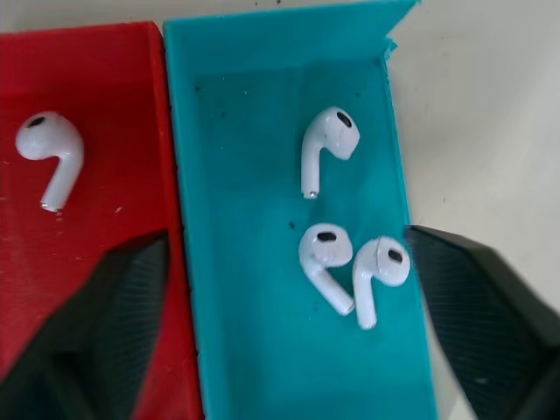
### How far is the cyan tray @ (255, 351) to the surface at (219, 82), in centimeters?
11.3 cm.

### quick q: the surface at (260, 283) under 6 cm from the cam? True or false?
False.

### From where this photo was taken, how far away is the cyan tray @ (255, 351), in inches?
5.6 in.

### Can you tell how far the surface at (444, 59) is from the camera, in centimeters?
15.7 cm.

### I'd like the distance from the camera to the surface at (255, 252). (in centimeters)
14.3 cm.

